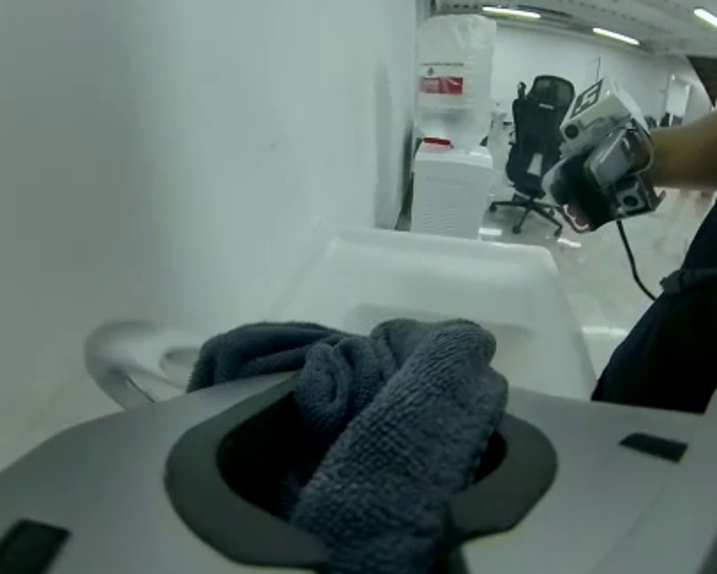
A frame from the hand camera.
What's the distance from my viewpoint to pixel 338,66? Looks like 45.5 centimetres.
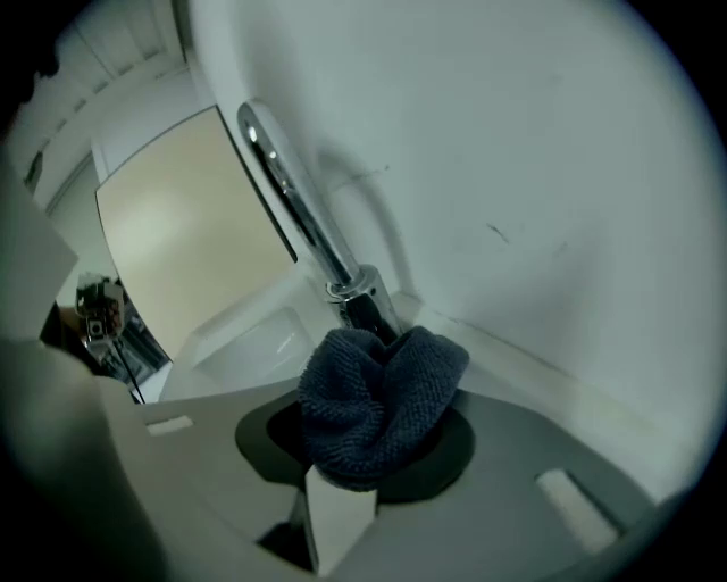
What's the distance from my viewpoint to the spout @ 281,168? Looks like 7.4 centimetres.
